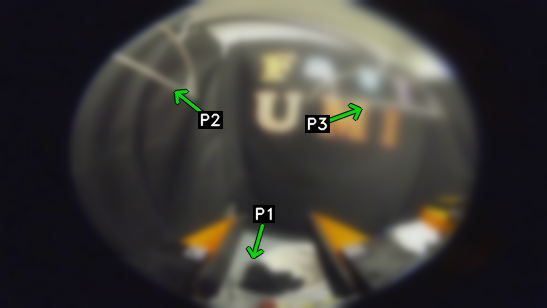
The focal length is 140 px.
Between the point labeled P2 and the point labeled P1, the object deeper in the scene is the point labeled P1.
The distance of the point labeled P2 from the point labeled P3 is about 116.1 centimetres.
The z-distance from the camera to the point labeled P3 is 78.2 centimetres.
